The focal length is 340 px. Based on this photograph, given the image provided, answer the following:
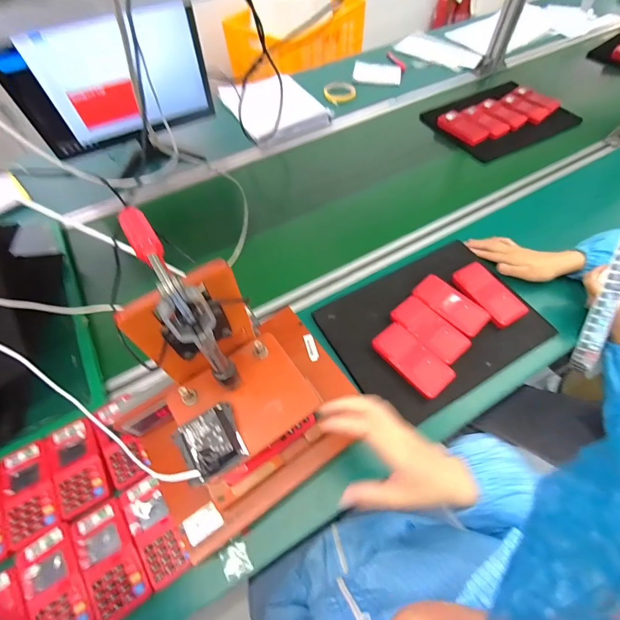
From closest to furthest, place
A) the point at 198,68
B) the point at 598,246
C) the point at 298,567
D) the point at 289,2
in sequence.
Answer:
the point at 298,567, the point at 598,246, the point at 198,68, the point at 289,2

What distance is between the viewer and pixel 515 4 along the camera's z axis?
2.928ft

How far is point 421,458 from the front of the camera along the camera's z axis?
323mm

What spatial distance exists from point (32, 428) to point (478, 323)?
2.293 feet

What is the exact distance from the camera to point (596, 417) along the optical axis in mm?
646

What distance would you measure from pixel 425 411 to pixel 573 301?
1.128 feet

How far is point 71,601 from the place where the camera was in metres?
0.39

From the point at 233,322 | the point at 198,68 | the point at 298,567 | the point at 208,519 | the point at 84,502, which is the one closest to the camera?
the point at 233,322

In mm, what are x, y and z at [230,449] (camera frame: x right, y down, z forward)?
(-74, 130, 313)

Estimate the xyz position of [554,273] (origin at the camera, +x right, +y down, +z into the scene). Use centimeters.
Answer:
(42.6, -6.4, 58.5)

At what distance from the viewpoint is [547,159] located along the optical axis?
0.95m

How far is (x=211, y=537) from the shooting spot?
38.0 cm

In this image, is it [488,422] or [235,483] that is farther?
[488,422]

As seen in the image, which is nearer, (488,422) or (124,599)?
(124,599)

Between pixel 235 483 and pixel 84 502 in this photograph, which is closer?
pixel 235 483

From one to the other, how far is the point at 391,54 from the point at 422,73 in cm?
11.4

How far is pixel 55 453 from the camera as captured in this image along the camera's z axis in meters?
0.47

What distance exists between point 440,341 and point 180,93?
71.8 centimetres

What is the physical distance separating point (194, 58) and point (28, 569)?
879mm

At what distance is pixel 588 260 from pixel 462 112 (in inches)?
20.54

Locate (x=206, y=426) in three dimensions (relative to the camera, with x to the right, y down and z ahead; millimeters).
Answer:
(-99, 112, 323)

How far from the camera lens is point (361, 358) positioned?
1.812 ft

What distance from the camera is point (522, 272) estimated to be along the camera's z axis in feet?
1.93
